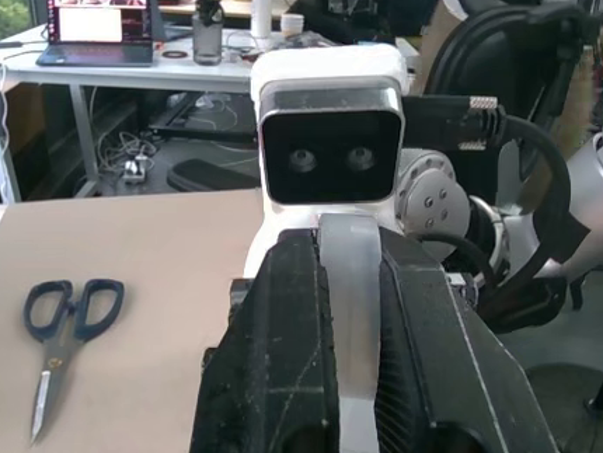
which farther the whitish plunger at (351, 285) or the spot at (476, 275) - the spot at (476, 275)
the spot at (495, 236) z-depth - 31.1 cm
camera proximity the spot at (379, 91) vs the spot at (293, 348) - the spot at (293, 348)
